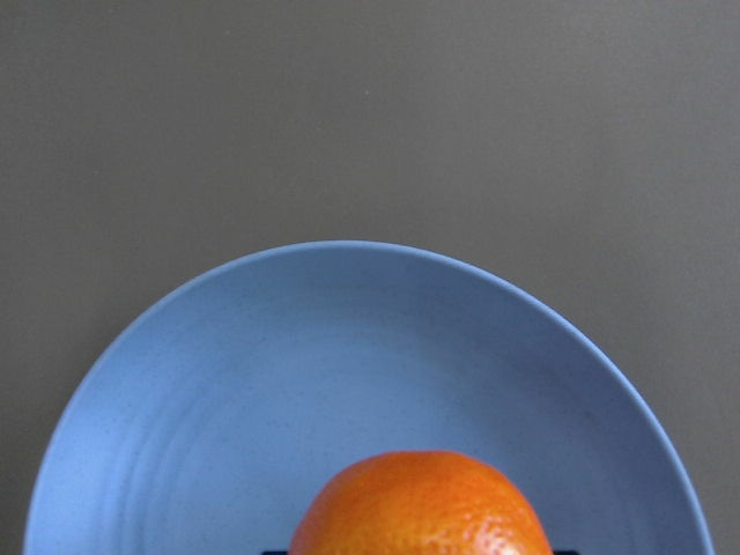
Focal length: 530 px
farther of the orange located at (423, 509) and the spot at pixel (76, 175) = The spot at pixel (76, 175).
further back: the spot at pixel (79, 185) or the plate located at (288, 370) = The spot at pixel (79, 185).
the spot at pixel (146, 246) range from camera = 22.7 cm.
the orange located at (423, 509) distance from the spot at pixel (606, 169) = 14.2 cm.
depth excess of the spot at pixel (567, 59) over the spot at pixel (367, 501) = 7.6 cm.
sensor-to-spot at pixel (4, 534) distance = 22.6 cm.
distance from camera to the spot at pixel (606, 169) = 19.9 cm.
